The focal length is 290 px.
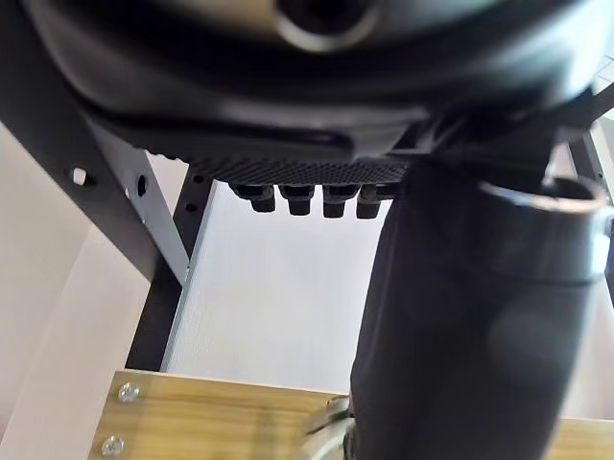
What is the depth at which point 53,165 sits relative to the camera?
0.310 ft

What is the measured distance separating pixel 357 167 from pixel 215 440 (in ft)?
0.439

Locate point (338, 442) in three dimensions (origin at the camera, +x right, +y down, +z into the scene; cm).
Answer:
(0.9, 8.7, 12.5)

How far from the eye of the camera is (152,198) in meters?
0.129

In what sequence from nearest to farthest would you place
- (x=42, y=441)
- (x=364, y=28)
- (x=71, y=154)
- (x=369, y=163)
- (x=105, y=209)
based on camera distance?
(x=364, y=28) → (x=369, y=163) → (x=71, y=154) → (x=105, y=209) → (x=42, y=441)

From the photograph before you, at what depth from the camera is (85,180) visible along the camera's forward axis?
103mm

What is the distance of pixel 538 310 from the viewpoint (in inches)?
1.82

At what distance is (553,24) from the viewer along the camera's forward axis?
0.038 meters

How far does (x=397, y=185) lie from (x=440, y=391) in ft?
0.149

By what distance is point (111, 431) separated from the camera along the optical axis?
0.124 m

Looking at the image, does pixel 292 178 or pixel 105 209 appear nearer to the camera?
pixel 292 178

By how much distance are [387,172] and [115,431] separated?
0.156 metres

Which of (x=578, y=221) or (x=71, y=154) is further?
(x=71, y=154)

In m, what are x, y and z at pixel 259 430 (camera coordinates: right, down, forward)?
(-0.027, 0.085, 0.129)

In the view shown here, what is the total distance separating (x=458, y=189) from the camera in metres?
0.051

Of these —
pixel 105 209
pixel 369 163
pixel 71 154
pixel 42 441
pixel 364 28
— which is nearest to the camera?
pixel 364 28

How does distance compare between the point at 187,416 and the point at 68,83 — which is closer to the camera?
the point at 68,83

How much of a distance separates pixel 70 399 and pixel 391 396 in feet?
0.910

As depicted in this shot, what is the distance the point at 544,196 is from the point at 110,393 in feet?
0.590

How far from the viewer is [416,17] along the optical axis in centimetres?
3.8

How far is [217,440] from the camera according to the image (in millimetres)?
127

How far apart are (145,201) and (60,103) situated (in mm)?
52

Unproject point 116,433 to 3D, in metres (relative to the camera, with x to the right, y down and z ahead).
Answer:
(-0.088, 0.083, 0.124)
